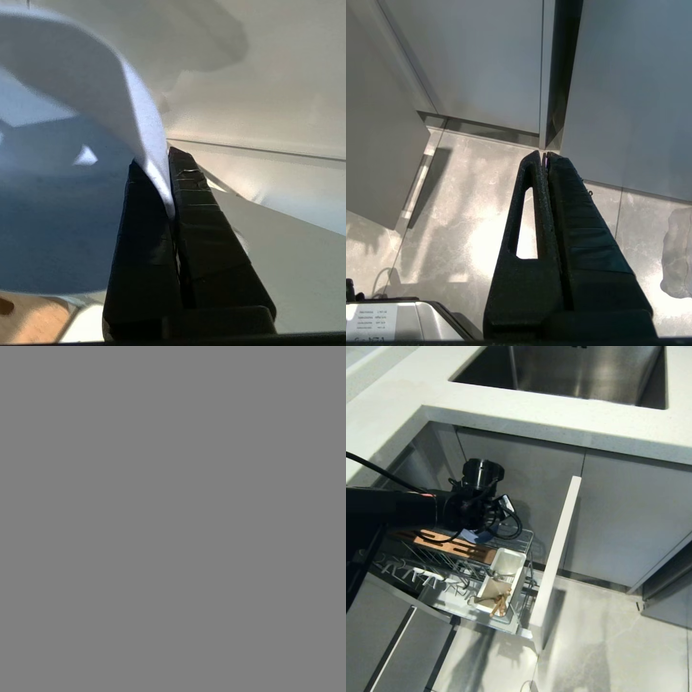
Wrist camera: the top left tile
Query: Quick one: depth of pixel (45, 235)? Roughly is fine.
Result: 178mm
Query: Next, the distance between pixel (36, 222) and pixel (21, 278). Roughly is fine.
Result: 34mm
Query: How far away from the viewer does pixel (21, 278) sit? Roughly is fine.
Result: 158mm
